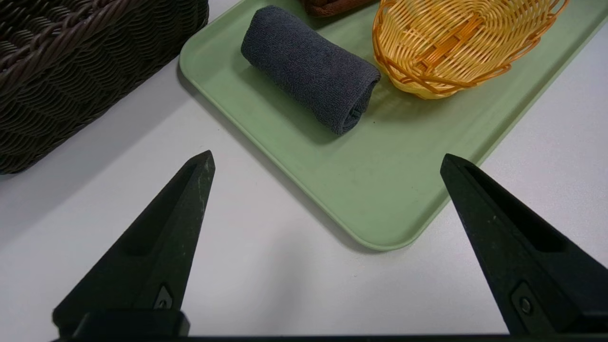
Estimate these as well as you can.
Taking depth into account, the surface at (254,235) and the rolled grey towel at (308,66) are 0.136 metres apart.
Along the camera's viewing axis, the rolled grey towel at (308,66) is 0.232 metres out.
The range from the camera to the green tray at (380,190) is 0.245 metres.
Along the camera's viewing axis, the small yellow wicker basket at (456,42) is 0.273 metres out.
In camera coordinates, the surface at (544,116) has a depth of 0.263 metres.
